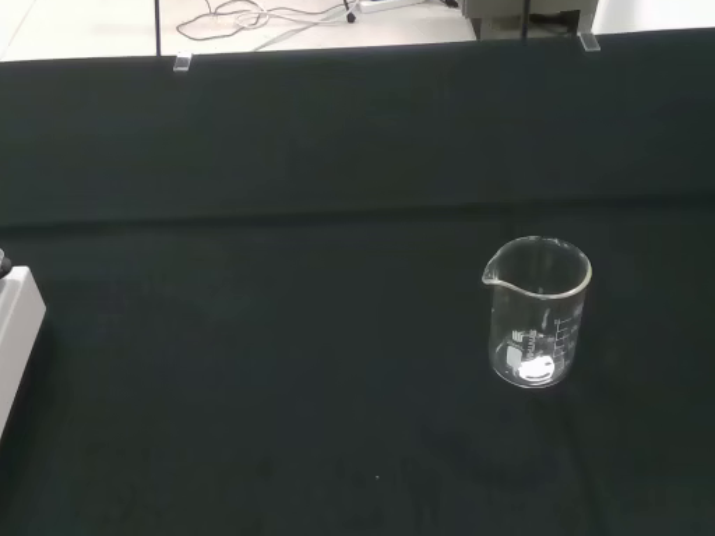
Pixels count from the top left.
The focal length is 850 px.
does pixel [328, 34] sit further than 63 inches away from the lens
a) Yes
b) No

a

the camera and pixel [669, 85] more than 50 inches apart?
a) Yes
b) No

b

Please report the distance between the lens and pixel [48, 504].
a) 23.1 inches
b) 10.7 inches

a

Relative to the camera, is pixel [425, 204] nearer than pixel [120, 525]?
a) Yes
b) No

b

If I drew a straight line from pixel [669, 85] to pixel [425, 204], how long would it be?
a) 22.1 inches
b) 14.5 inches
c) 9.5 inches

b

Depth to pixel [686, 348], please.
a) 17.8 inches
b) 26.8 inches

b

